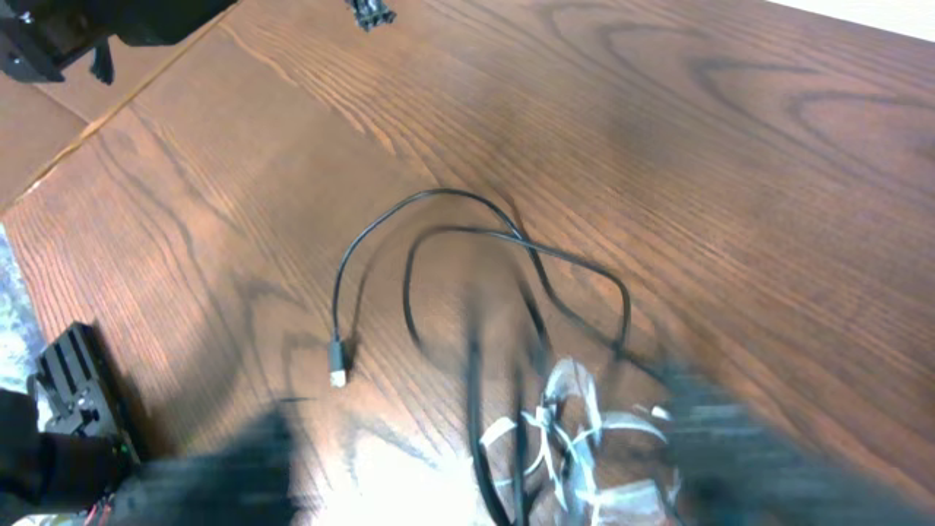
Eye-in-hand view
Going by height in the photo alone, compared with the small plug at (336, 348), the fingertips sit lower.
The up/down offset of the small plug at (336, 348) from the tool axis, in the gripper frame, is 188 millimeters down.
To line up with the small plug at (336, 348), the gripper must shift left.
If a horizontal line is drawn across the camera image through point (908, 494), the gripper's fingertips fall above it.
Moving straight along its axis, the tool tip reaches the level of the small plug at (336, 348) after 297 millimeters.
